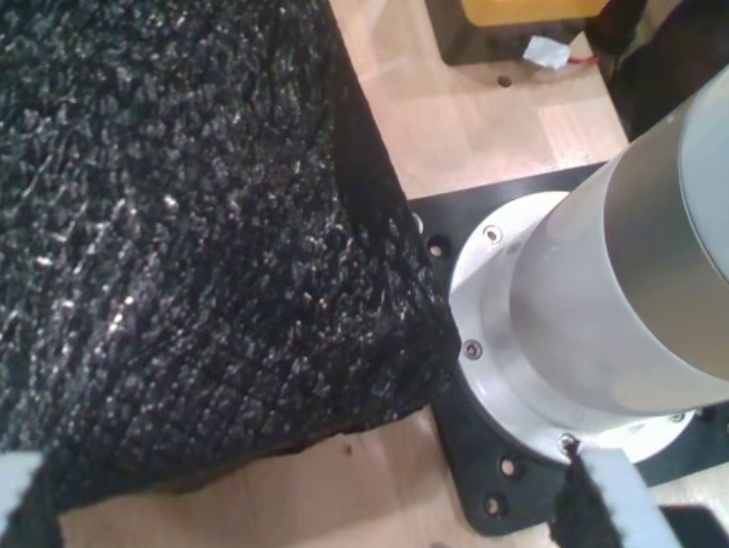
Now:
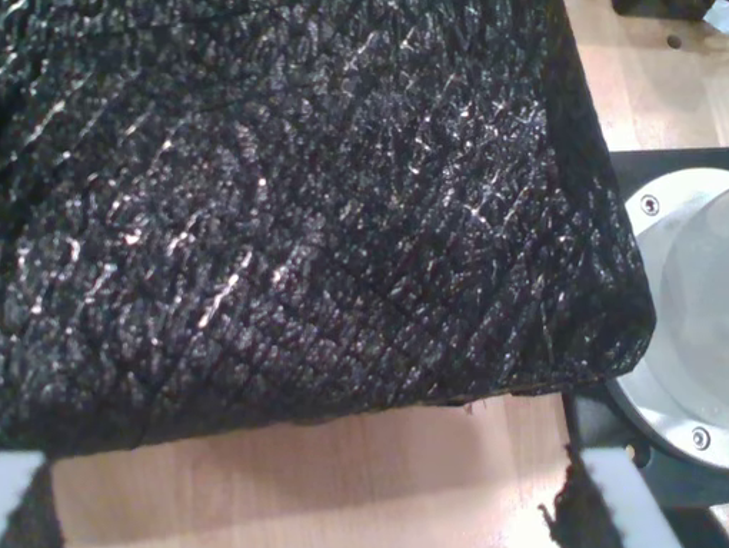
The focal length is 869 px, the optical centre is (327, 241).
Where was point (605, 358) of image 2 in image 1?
[410, 389]
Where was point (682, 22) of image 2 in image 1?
[509, 62]
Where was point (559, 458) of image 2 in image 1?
[439, 486]
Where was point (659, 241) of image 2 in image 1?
[503, 266]
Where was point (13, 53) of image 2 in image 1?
out of view
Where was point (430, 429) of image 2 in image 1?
[313, 476]
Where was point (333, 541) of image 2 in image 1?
out of view
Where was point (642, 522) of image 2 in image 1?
on the gripper
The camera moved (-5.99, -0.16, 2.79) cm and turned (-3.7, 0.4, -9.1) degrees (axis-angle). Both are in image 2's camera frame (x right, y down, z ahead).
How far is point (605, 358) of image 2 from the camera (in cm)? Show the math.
Match in image 1: (410, 389)
Lens distortion: small
Corrected for the turn = (410, 389) rotated by (3.7, -0.4, 9.1) degrees = (383, 343)
Shift in x = 383 - 605 = -222 px
Pixels from centre = 383 - 327 = 56 px
Depth = (focal length * move right - pixels from centre * move ahead) / shift = (869 * (-5.99) - 56 * 2.79) / (-222) = (-5205.31 - 156.24) / (-222) = -5361.55 / (-222) = 24.2 cm
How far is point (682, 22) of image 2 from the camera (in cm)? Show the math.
Match in image 1: (509, 62)
Lens distortion: small
Corrected for the turn = (509, 62) rotated by (3.7, -0.4, 9.1) degrees = (536, 34)
Shift in x = 536 - 682 = -146 px
Pixels from centre = 536 - 327 = 209 px
Depth = (focal length * move right - pixels from centre * move ahead) / shift = (869 * (-5.99) - 209 * 2.79) / (-146) = (-5205.31 - 583.11) / (-146) = -5788.42 / (-146) = 39.6 cm
